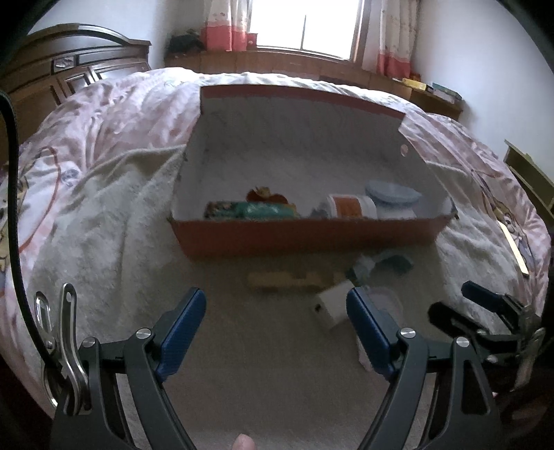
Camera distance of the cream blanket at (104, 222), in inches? It's about 6.5 inches away.
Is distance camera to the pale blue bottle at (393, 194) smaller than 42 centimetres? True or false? True.
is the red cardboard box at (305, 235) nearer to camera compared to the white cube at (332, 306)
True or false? False.
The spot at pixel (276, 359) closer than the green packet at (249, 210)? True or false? True.
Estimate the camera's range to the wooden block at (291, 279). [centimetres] Depth: 15.7 centimetres.
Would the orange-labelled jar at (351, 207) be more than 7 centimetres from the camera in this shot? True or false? True.
